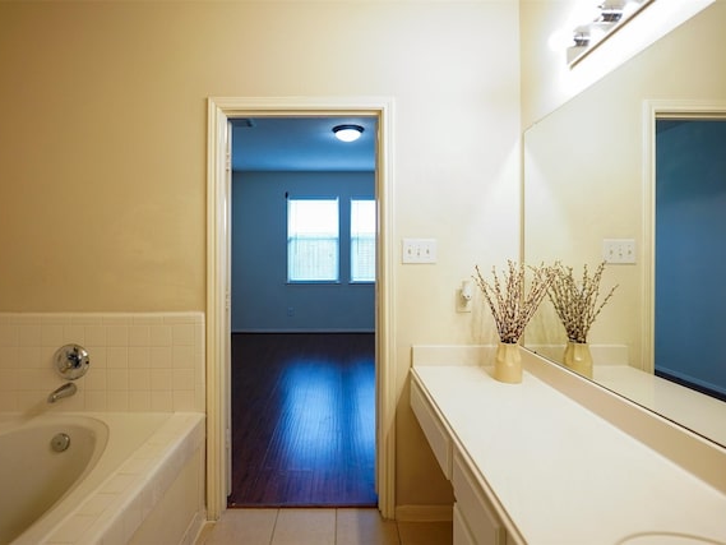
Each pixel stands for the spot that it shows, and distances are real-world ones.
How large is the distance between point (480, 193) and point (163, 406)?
1.79m

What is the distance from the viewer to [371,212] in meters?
5.84

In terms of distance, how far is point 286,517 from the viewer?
169 centimetres

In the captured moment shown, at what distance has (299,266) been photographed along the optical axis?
19.2 feet

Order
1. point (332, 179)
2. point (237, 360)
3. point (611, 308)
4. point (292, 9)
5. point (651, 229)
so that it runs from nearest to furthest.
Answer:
point (651, 229) → point (611, 308) → point (292, 9) → point (237, 360) → point (332, 179)

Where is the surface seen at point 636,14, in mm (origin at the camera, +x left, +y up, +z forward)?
(-825, 779, 1066)

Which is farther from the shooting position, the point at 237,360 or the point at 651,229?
the point at 237,360

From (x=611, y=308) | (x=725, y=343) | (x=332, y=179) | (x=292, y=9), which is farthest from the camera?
(x=332, y=179)

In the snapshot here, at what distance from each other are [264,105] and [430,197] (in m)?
0.88

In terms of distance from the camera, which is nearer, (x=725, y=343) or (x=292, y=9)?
(x=725, y=343)

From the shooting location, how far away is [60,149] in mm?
1672

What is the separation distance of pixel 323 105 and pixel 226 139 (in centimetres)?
50

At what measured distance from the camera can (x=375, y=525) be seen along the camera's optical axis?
1.64 meters

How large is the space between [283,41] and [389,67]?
0.51 metres

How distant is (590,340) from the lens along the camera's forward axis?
1.25 m

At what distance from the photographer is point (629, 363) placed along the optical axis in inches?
42.0

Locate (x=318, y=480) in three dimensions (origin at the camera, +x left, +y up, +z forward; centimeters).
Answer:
(24, -114, 196)

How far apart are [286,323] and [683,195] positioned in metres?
5.44

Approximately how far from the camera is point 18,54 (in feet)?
5.49

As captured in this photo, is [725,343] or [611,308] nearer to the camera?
[725,343]

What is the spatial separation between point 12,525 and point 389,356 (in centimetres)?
162

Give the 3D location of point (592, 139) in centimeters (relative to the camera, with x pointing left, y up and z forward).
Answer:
(-82, 47, 126)

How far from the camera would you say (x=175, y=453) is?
4.52ft
